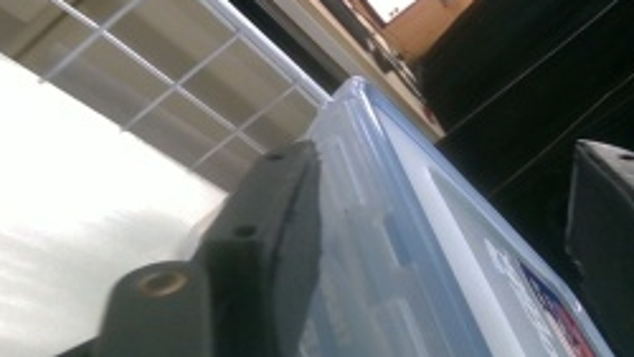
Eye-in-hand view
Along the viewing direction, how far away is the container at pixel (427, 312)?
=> 8.4 cm
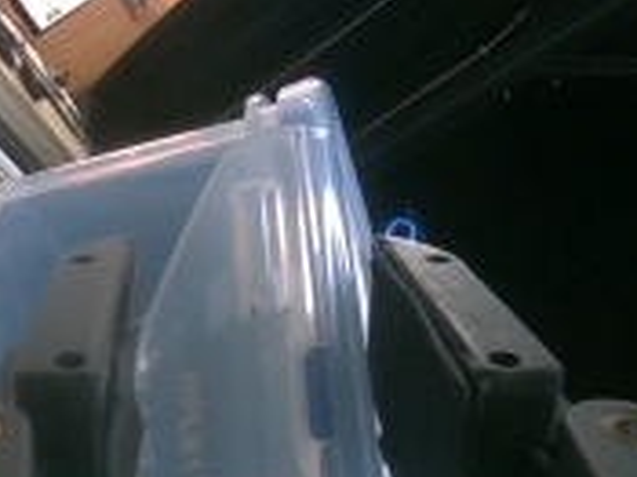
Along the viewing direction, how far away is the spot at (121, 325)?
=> 9.2 cm
